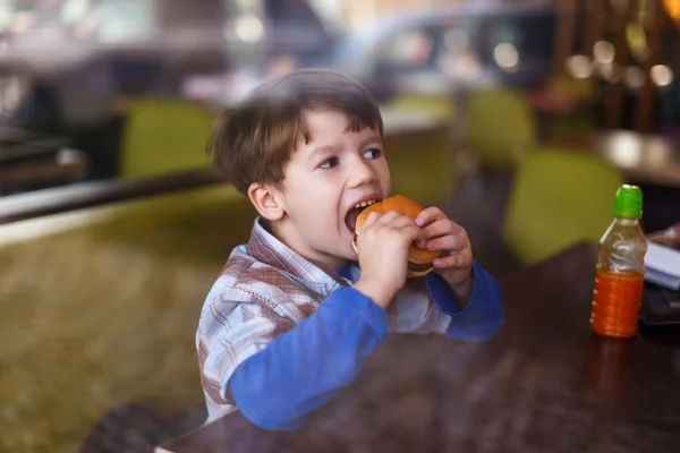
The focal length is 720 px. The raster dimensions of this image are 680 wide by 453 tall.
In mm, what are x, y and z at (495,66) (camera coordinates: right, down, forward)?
(1215, -1250, 5629)

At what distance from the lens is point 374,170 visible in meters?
0.67

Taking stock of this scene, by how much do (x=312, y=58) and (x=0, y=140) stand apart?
142 centimetres

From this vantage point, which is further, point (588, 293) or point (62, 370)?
point (62, 370)

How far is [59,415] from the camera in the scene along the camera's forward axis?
56.9 inches

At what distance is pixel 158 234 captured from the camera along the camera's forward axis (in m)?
1.71

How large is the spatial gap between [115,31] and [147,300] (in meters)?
0.99

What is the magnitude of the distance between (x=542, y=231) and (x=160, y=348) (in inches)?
38.5

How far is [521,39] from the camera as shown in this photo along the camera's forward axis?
5766mm

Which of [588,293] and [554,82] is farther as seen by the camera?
[554,82]

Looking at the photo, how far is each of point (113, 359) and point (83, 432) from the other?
386 millimetres

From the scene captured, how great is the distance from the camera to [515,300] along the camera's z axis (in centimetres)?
113

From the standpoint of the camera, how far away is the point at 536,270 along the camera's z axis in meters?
1.25

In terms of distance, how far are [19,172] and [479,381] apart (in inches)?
62.9

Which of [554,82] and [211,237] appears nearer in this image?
[211,237]

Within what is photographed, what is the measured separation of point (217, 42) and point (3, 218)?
5.34 feet

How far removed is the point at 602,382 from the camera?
0.90m

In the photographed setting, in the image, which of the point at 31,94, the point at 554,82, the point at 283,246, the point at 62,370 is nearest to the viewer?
the point at 283,246

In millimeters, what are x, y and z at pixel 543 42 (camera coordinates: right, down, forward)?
(1648, -1492, 5848)

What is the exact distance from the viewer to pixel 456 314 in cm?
82

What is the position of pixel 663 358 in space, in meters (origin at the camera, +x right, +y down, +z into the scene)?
(0.44, 0.18, 0.97)

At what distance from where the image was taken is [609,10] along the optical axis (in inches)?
216

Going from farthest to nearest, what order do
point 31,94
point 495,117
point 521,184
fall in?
point 495,117
point 31,94
point 521,184
